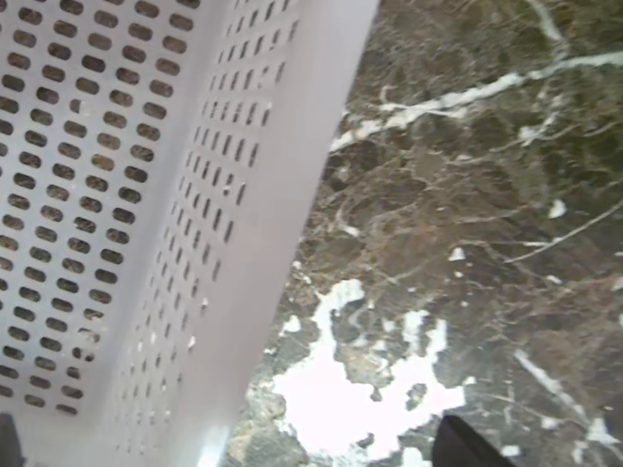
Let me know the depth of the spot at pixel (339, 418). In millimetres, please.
roughly 236 mm
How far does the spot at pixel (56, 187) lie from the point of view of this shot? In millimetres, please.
roughly 181 mm
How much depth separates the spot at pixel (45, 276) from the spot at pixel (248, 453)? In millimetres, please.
roughly 42 mm
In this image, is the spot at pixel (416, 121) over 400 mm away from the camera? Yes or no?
no
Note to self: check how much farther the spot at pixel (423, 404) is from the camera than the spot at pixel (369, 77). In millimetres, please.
roughly 39 mm
